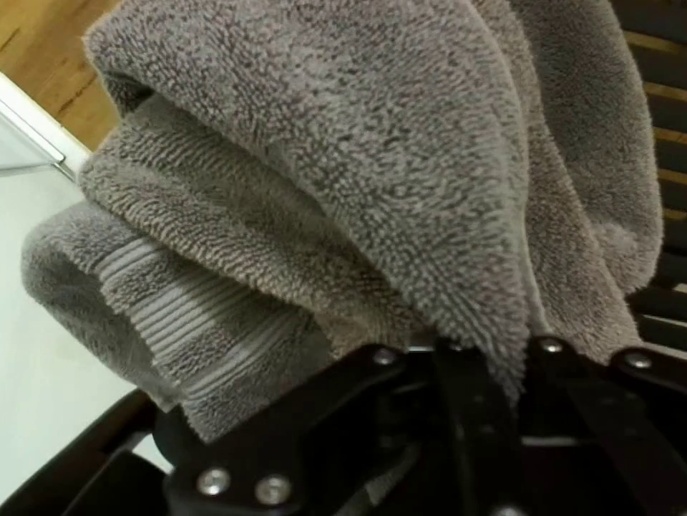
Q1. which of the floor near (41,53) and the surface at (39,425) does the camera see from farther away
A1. The surface at (39,425).

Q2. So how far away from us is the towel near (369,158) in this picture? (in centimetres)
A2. 12.8 centimeters.

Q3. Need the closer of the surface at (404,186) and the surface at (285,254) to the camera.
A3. The surface at (404,186).

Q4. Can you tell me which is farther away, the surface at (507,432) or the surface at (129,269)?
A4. The surface at (129,269).

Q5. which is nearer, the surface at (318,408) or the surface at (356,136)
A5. The surface at (318,408).

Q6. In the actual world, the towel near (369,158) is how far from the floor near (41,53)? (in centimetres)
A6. 82.8 centimeters.

